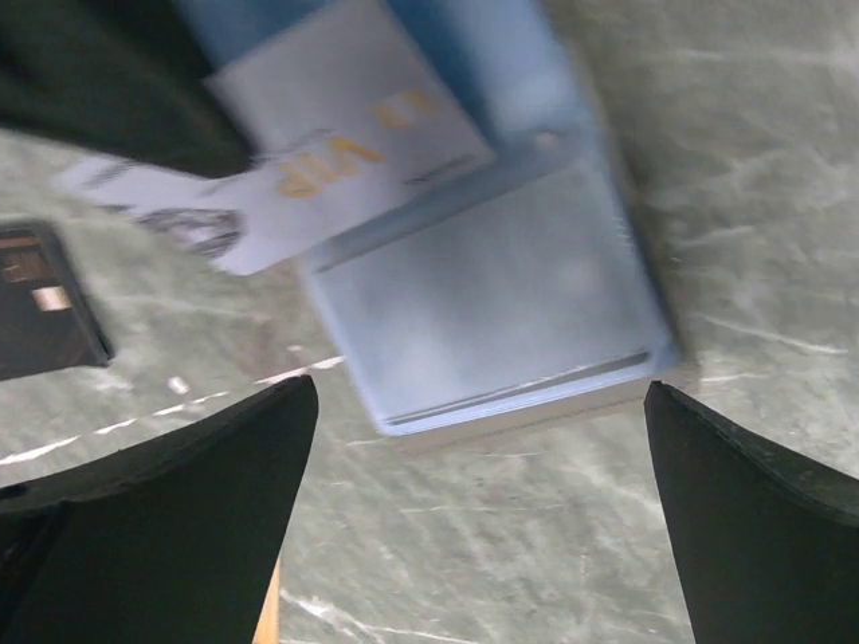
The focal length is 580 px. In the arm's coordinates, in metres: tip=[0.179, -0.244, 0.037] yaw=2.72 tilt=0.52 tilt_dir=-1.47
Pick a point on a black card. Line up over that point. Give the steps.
Black card: pixel (16, 325)
Spot straight below the gripper: (508, 346)
Error right in the image ~ -0.197 m
Error up in the image ~ -0.017 m (measured parallel to the ground, though from here the point appears above the landing spot)
Image right, in the arm's axes = (cos(yaw), sin(yaw)) = (cos(2.72), sin(2.72)) = (-0.912, 0.409)
Image up, in the arm's axes = (-sin(yaw), cos(yaw)) = (-0.409, -0.912)
Move = error right * image right + error up * image up = -0.197 * (-0.912, 0.409) + (-0.017) * (-0.409, -0.912) = (0.187, -0.065) m
Target = tip + move = (0.179, -0.244) + (0.187, -0.065) = (0.366, -0.309) m
Length of the move = sqrt(0.187**2 + (-0.065)**2) = 0.198 m
Lined up to begin with (within 0.02 m)? 0.198 >= 0.02, so no
